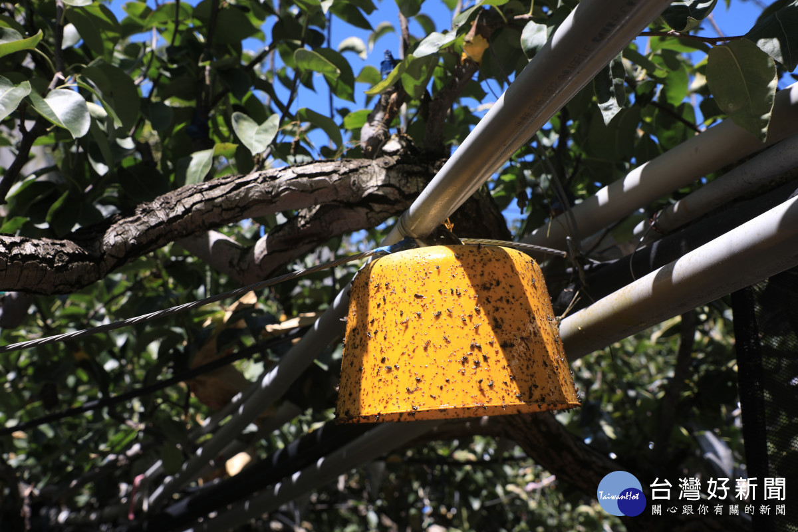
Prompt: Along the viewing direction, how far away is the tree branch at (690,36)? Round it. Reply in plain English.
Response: Roughly 57cm.

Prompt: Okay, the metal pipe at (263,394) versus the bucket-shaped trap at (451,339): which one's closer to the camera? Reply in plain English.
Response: The bucket-shaped trap is the nearer one.

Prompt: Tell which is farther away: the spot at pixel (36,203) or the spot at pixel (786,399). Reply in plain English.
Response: Probably the spot at pixel (36,203).

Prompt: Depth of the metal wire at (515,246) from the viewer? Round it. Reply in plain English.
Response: It's roughly 66cm from the lens.

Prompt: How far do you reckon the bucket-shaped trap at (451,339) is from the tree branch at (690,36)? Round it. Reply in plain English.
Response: About 28cm, straight-line.

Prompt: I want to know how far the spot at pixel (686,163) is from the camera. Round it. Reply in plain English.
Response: About 70cm.

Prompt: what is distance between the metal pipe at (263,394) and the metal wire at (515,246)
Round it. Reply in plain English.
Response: Approximately 42cm.

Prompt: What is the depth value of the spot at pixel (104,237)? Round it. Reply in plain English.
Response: Estimated at 68cm.

